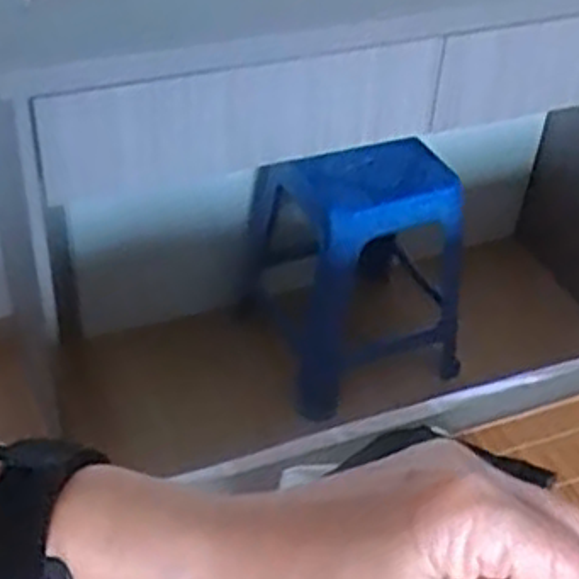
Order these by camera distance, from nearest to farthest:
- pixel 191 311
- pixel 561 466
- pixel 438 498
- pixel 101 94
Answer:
pixel 438 498
pixel 561 466
pixel 101 94
pixel 191 311

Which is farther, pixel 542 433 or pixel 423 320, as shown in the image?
pixel 423 320

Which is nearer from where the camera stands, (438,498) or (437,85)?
(438,498)

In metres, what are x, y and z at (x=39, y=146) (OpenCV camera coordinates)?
(-0.314, -0.178, 1.252)

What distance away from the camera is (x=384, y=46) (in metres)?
1.343

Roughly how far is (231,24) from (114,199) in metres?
0.371

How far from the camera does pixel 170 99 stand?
49.39 inches

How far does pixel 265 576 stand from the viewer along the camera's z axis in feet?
0.870

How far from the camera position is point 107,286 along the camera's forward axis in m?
1.995

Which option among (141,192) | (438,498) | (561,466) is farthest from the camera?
(141,192)

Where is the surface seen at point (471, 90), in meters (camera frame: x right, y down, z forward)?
(0.262, -0.286, 1.435)

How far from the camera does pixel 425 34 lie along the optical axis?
1.357m

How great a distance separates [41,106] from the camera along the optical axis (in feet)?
3.928

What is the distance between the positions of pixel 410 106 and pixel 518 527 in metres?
1.195

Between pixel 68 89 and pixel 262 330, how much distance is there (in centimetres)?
96.2

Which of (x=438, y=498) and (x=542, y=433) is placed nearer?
(x=438, y=498)

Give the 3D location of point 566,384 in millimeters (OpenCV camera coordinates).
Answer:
(324, 111, 1139)

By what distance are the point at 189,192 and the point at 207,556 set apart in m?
1.166

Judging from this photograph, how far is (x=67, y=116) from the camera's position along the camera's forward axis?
4.011 ft

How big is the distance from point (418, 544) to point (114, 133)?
3.547ft

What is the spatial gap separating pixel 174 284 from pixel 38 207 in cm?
68.8

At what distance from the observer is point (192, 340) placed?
2.079 metres

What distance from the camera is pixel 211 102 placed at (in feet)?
4.211
